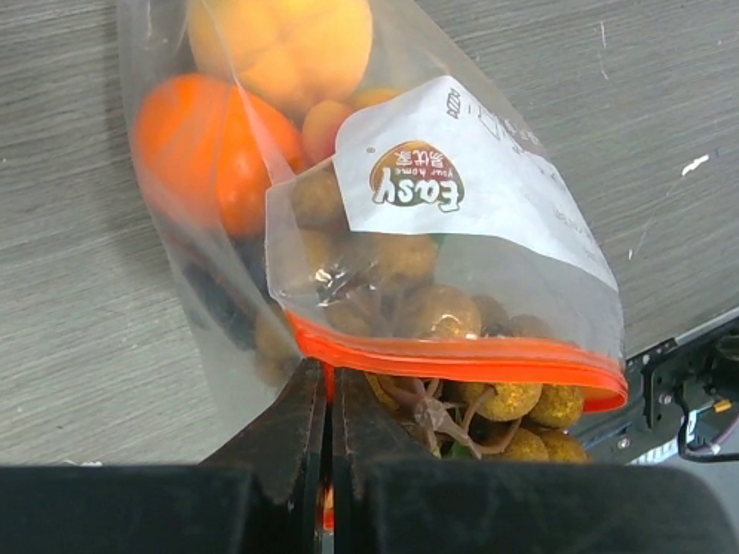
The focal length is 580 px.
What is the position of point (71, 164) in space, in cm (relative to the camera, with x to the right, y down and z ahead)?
(-14.6, -5.6, 27.9)

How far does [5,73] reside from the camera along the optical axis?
0.258 m

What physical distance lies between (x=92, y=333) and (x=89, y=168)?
0.285ft

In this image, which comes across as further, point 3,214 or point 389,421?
point 3,214

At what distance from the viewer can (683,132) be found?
47.6 cm

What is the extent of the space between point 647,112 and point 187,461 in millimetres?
412

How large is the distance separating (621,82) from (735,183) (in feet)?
0.568

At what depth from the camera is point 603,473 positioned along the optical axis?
35 mm

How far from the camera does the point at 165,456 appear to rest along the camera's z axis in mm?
338

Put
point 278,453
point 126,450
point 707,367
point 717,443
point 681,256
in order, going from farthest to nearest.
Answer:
point 717,443, point 707,367, point 681,256, point 126,450, point 278,453

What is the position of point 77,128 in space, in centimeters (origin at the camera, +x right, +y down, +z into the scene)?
(-14.2, -7.2, 27.7)

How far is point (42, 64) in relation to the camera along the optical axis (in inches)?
10.39

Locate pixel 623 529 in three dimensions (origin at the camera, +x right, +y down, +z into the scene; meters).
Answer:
(0.014, 0.014, 0.033)

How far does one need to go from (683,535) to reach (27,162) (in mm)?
306

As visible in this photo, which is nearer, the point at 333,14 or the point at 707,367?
the point at 333,14

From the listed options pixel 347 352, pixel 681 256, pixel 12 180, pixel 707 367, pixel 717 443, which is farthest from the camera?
pixel 717 443

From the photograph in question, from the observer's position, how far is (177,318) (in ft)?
1.056

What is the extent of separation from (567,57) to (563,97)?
26 mm

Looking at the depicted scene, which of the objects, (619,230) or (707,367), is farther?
(707,367)

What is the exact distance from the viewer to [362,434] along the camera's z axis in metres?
0.092

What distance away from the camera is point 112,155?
0.287 metres

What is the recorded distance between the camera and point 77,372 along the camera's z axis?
303 millimetres

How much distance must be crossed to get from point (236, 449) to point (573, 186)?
1.308 feet
